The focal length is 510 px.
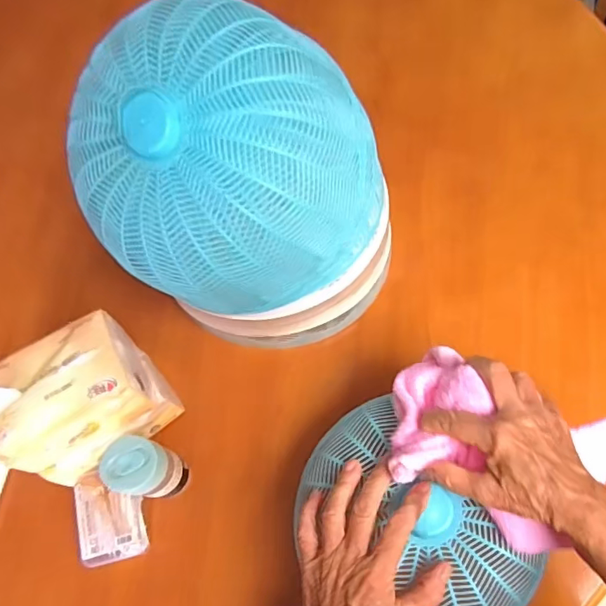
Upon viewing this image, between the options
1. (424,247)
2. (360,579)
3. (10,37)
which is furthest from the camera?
(10,37)

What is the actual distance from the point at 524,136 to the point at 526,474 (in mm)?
472

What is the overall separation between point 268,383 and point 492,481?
27.5 cm

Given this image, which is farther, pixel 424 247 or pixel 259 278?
pixel 424 247

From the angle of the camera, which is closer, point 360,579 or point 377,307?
point 360,579

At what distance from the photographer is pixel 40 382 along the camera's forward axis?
1.583ft

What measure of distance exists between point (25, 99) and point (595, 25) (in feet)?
2.479

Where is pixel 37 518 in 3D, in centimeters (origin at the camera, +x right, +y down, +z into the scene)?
(-25.0, 21.4, 52.7)

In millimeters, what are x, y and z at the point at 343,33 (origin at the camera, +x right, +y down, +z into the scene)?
(68, -362, 778)

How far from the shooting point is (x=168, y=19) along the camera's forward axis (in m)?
0.419

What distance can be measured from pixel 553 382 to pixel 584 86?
15.70 inches

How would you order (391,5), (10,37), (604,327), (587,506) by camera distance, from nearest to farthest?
(587,506) < (604,327) < (391,5) < (10,37)

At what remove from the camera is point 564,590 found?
397 millimetres

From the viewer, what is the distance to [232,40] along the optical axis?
411 mm

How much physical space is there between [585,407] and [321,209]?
0.330 m

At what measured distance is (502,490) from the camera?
316 mm

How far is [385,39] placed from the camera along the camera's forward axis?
29.96 inches

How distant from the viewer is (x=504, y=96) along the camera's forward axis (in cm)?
66.8

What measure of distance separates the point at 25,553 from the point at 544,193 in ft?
2.181

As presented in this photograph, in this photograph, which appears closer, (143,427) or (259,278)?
(259,278)

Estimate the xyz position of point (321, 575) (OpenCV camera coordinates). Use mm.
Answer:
(13, 200, 351)

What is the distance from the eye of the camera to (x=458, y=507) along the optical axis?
1.198ft

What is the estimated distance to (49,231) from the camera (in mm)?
685
